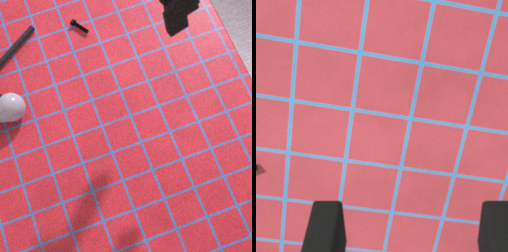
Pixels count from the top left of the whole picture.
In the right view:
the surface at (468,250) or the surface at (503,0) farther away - the surface at (468,250)
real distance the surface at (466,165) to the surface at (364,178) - 5.2cm
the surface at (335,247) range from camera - 11.1cm
